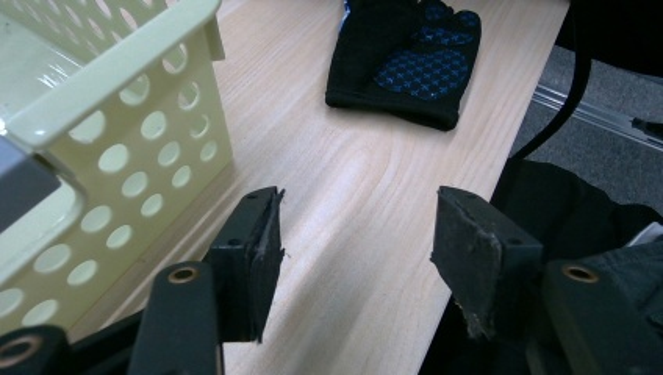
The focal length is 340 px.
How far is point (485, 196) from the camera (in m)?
0.16
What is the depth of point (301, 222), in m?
0.15
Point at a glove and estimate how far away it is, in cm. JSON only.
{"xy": [404, 58], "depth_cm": 19.3}
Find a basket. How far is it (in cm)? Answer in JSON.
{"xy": [111, 113], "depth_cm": 8.6}
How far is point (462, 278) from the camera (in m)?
0.08
